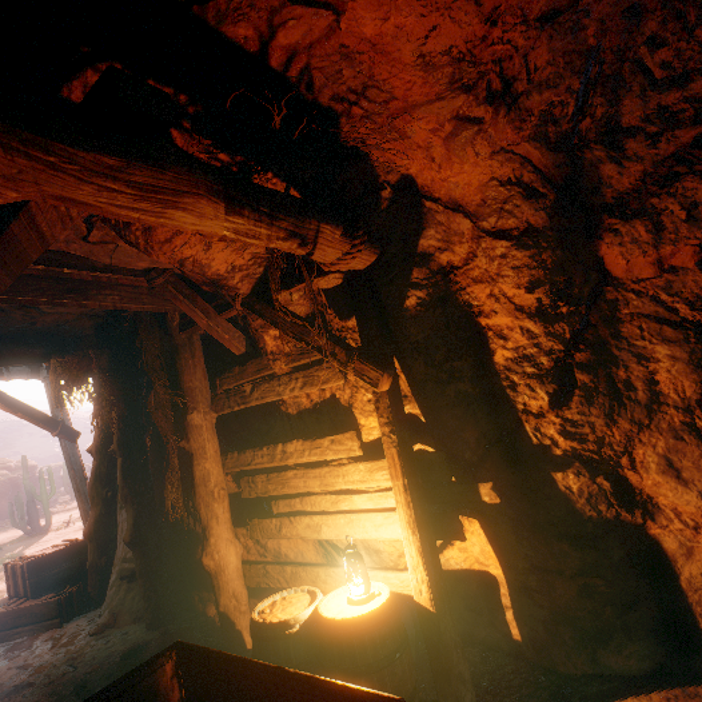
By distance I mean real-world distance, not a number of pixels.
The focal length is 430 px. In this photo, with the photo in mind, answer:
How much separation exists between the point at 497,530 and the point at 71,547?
24.3ft

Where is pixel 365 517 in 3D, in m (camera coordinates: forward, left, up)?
(4.01, -0.13, -1.58)

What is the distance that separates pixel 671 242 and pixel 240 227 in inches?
110

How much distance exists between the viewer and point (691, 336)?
2851mm

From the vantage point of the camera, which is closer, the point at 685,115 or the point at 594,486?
the point at 685,115

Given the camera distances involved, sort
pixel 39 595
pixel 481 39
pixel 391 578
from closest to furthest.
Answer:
pixel 481 39
pixel 391 578
pixel 39 595

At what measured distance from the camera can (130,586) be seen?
6467mm

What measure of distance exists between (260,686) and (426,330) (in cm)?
261

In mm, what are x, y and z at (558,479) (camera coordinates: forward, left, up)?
(3305, -1622, -1008)

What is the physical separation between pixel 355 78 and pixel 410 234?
1242mm

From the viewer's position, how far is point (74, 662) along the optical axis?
541 cm

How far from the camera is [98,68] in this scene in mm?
2224

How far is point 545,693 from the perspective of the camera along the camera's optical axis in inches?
133

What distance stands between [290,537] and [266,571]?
61cm

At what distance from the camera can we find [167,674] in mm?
2266

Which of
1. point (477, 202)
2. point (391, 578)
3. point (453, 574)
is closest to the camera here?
point (477, 202)

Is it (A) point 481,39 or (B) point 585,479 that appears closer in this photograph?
(A) point 481,39

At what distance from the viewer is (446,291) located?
11.7 feet

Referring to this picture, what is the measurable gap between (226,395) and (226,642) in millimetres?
2763

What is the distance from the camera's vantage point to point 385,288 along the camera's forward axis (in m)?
3.55

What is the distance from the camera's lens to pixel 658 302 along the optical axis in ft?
9.61

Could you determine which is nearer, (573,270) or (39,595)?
(573,270)

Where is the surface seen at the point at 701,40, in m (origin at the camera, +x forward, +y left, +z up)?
(2.54, -2.06, 1.82)
